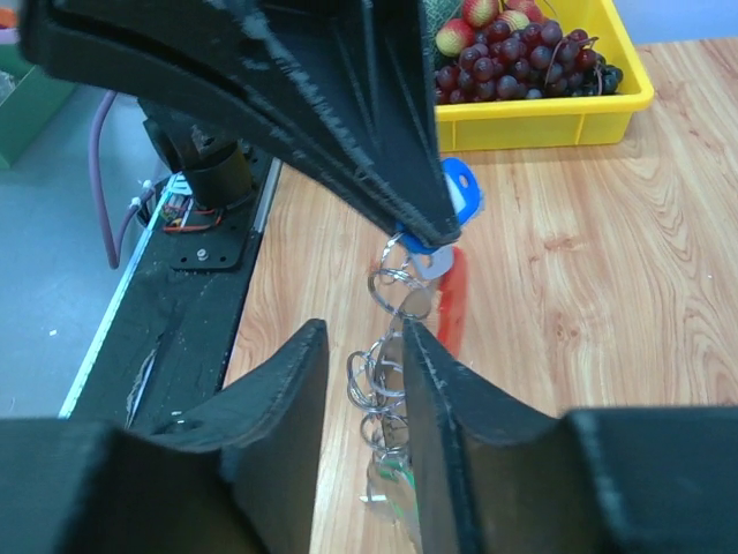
what sideways move puts the gripper in line with the key at column 459, row 191? (Unit: cm) A rough figure will do. 4 right
Looking down the gripper's axis, how far ahead of the tips is the key at column 459, row 191? (Unit: cm) A rough figure will do. Leave out the unit. 5
